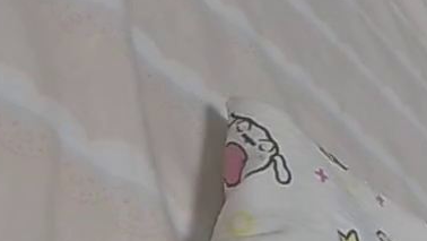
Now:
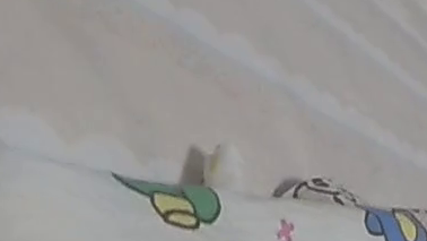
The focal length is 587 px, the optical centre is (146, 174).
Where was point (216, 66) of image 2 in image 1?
[358, 149]
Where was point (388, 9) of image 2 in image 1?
out of view
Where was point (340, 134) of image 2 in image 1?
out of view
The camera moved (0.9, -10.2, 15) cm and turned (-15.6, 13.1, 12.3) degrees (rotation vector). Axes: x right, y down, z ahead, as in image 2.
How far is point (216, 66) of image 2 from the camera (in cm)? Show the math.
Match in image 1: (358, 149)
Lens distortion: too large to triangulate
Estimated depth: about 24.6 cm
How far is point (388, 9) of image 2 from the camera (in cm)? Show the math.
Match in image 1: out of view, so can't triangulate
Estimated depth: about 48.6 cm
